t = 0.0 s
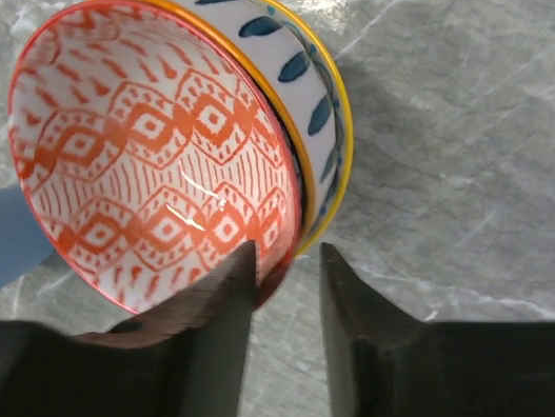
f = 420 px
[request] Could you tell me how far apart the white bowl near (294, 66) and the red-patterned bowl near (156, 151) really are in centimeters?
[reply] Roughly 8.8cm.
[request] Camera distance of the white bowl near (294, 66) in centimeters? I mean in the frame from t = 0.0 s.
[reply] Depth: 12.7cm.
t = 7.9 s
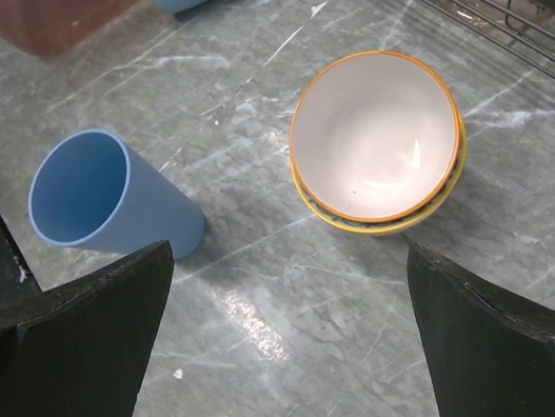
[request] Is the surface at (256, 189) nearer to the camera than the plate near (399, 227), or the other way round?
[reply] Should be the plate near (399, 227).
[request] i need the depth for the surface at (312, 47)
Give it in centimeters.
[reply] 42.2cm, roughly.
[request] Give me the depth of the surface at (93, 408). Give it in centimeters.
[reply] Its depth is about 9.9cm.
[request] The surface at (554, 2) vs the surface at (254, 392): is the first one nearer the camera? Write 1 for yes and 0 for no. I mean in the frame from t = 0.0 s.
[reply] 1
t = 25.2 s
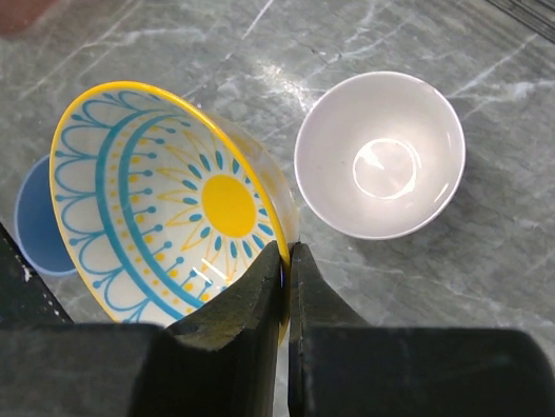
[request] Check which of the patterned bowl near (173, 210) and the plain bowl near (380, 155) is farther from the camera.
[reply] The plain bowl is the farther one.
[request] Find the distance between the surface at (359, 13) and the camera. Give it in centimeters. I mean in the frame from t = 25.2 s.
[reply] That's 36.0cm.
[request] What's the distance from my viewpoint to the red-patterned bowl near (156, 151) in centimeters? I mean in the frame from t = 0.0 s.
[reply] The red-patterned bowl near (156, 151) sits about 19.0cm away.
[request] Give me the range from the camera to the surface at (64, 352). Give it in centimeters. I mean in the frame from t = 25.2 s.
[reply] Close to 3.4cm.
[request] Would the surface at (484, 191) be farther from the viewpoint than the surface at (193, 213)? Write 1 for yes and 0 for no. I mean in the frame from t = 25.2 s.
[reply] 1
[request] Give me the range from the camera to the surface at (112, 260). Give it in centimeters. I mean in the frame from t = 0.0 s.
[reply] Around 18.1cm.
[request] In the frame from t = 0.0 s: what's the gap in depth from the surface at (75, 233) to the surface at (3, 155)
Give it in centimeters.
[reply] 12.9cm, approximately.
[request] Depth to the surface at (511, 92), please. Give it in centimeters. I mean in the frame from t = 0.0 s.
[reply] I'd estimate 20.1cm.
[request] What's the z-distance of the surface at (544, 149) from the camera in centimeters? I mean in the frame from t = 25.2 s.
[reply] Looks like 29.7cm.
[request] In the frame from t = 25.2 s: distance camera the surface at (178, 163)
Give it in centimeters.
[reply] Approximately 19.4cm.
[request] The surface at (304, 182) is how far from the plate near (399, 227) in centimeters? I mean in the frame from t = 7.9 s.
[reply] Looks like 7.0cm.
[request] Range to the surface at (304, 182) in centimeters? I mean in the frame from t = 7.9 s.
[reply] The surface at (304, 182) sits about 28.4cm away.
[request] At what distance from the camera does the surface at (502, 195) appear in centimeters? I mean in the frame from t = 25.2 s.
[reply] Somewhere near 30.4cm.
